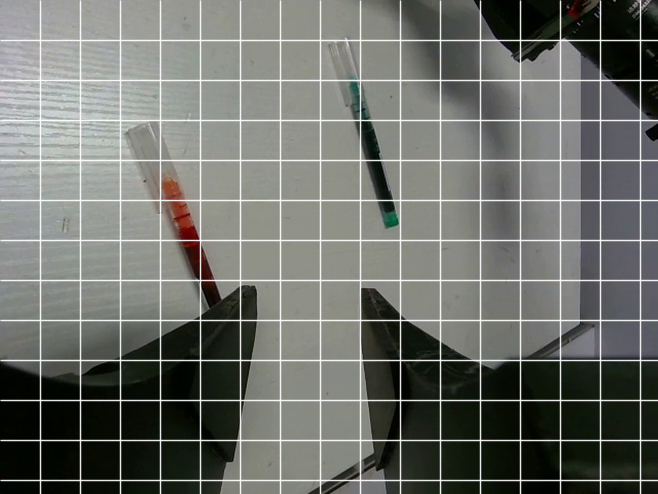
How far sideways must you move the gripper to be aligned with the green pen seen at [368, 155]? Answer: Estimate: 4.0 cm right.
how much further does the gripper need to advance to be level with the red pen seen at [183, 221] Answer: It's 6.4 cm.
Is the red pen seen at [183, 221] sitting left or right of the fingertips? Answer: Left, judging by the image.
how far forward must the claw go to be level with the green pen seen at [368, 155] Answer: Looks like 16.8 cm.
